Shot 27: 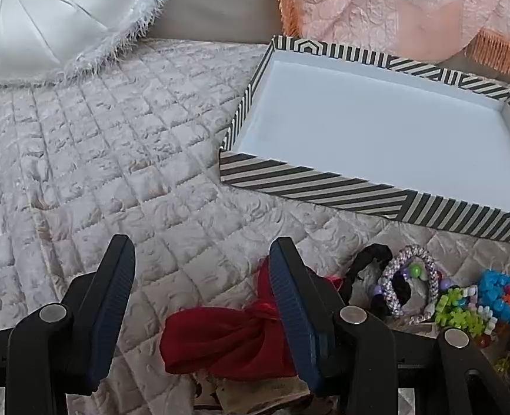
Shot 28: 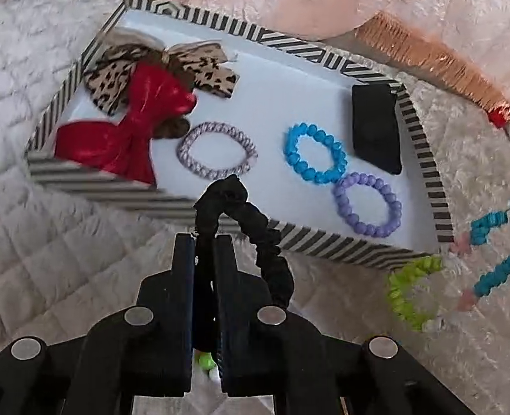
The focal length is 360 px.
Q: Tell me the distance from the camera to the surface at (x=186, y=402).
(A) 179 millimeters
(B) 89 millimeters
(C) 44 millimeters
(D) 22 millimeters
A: A
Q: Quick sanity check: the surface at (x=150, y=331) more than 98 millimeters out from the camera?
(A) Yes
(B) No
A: B
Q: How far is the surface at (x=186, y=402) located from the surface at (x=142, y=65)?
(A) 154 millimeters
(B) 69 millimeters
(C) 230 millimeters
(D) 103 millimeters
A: C
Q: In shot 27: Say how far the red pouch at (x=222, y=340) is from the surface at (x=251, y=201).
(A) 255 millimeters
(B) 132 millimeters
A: B
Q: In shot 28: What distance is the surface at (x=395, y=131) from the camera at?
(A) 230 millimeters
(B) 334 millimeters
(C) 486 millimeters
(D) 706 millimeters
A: B
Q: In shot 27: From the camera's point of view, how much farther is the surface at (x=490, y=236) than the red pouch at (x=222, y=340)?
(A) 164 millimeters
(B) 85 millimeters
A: B
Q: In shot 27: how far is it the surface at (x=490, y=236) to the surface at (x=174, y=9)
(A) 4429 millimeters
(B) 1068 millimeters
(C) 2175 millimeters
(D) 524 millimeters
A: D
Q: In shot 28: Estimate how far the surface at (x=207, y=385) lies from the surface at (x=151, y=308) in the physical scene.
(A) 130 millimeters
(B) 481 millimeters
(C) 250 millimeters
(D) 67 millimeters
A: A
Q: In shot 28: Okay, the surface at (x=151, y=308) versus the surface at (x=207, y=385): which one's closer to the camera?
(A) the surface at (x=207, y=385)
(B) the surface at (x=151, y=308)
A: B
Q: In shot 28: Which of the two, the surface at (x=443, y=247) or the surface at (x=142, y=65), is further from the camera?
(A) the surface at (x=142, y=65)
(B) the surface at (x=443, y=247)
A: B
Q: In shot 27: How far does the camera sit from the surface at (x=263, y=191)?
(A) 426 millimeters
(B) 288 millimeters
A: B
